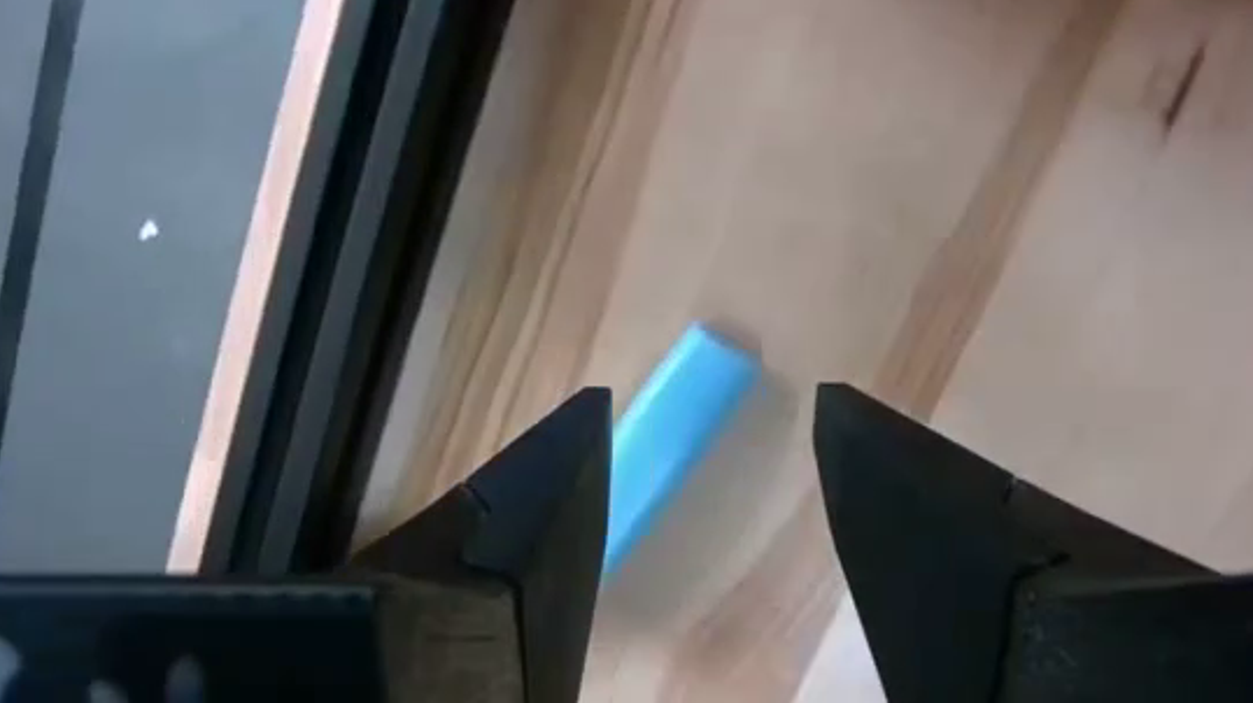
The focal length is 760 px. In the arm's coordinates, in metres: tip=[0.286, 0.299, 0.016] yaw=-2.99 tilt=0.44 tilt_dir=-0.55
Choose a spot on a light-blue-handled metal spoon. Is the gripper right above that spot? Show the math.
Light-blue-handled metal spoon: at (674, 436)
Where the gripper would land: (749, 400)
Error right in the image: about -0.012 m
Error up in the image: about -0.006 m
Image right, in the arm's axes = (cos(yaw), sin(yaw)) = (cos(-2.99), sin(-2.99)) = (-0.989, -0.151)
Image up, in the arm's axes = (-sin(yaw), cos(yaw)) = (0.151, -0.989)
Move = error right * image right + error up * image up = -0.012 * (-0.989, -0.151) + (-0.006) * (0.151, -0.989) = (0.011, 0.008) m
New position = tip + move = (0.286, 0.299) + (0.011, 0.008) = (0.297, 0.307) m
Length of the move = sqrt(0.011^2 + 0.008^2) = 0.014 m
Lined up (within 0.02 m)? 0.014 < 0.02, so yes
